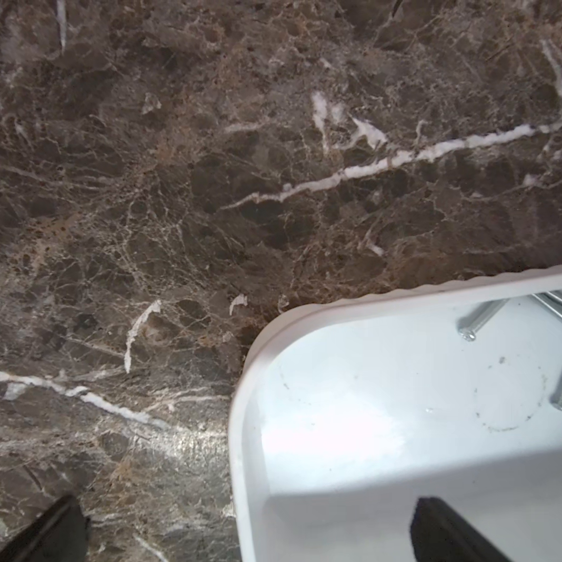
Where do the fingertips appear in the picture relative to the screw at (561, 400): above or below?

below

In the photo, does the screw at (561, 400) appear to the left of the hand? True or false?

false

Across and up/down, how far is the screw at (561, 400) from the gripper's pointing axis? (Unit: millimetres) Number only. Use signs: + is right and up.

(196, -57)

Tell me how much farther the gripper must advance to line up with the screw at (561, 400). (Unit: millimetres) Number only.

114

